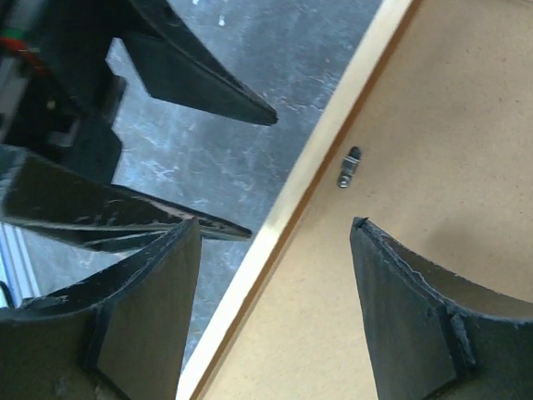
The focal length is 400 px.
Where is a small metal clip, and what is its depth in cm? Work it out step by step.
Pixel: (351, 161)
Opposite edges: (341, 187), (356, 147)
Apparent span = sqrt((356 - 341)^2 + (187 - 147)^2) = 43 px
Physical span ≈ 2.3 cm
Depth = focal length * physical span / apparent span = 400 * 2.3 / 43 = 21.4 cm
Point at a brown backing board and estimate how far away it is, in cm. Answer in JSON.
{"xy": [511, 133], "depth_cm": 16.1}
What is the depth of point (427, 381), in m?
0.074
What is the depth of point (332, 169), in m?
0.214
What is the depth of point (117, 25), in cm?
17.4
